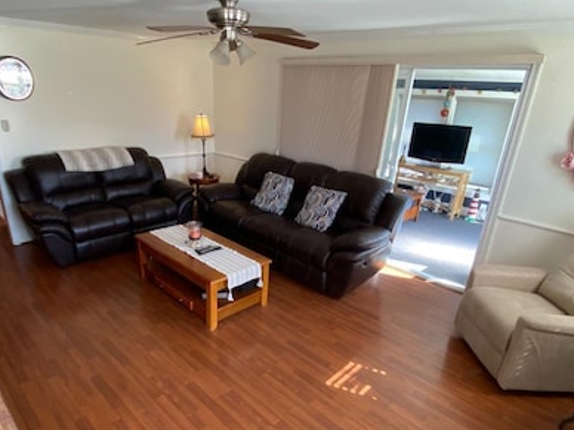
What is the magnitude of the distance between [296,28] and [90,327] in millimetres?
3067

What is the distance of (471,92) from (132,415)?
643cm

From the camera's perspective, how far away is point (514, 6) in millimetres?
2415

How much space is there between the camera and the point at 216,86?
545cm

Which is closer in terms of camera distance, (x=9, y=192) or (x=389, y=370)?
(x=389, y=370)

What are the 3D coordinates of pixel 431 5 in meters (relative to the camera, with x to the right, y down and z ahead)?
(0.85, -1.24, 2.46)

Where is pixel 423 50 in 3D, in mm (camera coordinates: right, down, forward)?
(1192, -1432, 3601)

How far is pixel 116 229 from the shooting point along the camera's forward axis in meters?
3.81

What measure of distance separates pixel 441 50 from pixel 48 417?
396 centimetres

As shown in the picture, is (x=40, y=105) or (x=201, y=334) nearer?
(x=201, y=334)

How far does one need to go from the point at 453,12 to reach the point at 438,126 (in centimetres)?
356

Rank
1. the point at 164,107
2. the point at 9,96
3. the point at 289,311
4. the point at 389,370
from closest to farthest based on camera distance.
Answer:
the point at 389,370, the point at 289,311, the point at 9,96, the point at 164,107

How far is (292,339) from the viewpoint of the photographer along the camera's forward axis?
2.78 m

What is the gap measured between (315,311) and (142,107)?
11.4 ft

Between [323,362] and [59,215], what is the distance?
280 cm

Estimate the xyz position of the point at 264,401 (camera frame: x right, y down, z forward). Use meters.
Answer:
(-0.15, 1.13, 2.17)

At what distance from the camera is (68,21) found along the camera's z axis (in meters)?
3.69

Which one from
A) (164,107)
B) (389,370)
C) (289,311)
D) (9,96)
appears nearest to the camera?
(389,370)

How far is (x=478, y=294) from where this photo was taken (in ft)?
9.09

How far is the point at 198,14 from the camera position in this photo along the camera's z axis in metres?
2.95

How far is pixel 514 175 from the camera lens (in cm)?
327

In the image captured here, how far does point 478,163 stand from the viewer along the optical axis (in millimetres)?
6881
